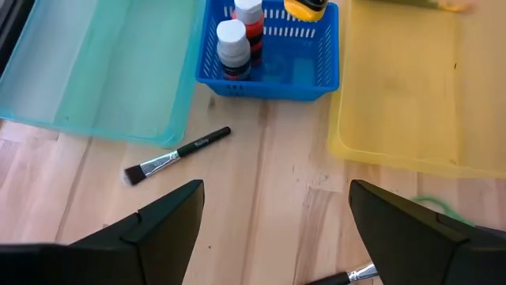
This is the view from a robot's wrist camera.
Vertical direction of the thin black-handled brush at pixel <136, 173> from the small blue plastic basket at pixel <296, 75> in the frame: down
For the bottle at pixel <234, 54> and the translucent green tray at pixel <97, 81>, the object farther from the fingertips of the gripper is the translucent green tray.
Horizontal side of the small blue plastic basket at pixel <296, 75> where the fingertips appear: left
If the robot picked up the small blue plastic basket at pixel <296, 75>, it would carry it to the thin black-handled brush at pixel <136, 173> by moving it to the left in the frame.
